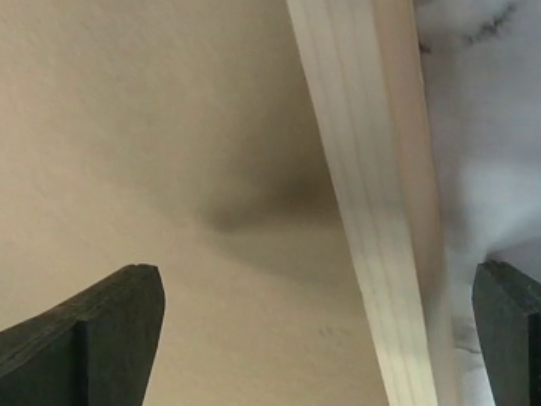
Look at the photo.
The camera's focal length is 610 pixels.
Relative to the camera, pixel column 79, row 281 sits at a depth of 22.9 cm.
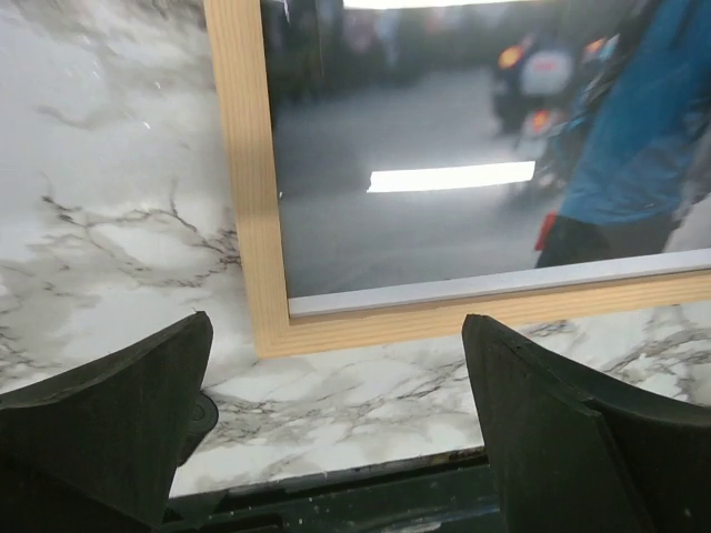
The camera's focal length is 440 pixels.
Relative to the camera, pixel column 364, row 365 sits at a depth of 27.8 cm.
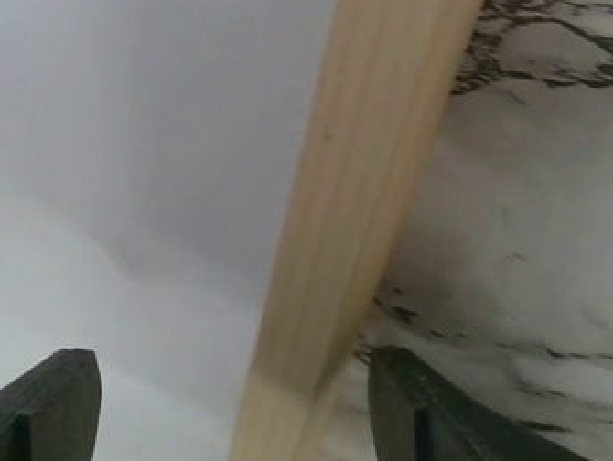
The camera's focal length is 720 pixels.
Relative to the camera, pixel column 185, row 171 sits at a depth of 15.2 cm.
